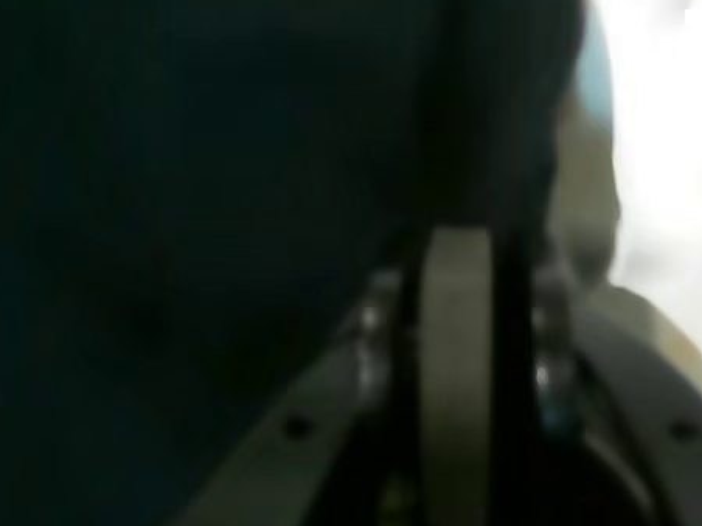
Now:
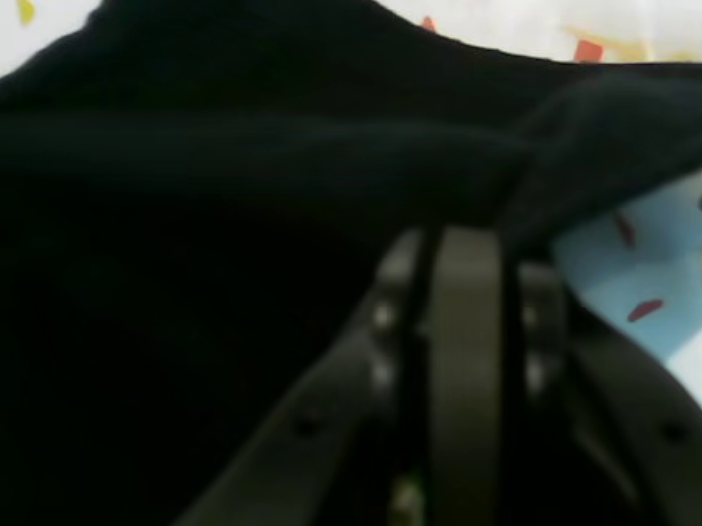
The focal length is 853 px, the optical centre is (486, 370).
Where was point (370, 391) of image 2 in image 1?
on the gripper
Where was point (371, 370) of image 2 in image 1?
on the gripper
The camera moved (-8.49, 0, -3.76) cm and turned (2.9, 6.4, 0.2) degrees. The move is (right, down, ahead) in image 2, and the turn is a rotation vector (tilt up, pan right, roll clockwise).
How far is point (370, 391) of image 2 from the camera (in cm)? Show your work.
In image 1: it moves with the camera, so can't triangulate
Depth by eye ~ 9.1 cm
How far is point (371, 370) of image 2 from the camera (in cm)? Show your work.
In image 1: it moves with the camera, so can't triangulate
Depth by eye ~ 9.3 cm
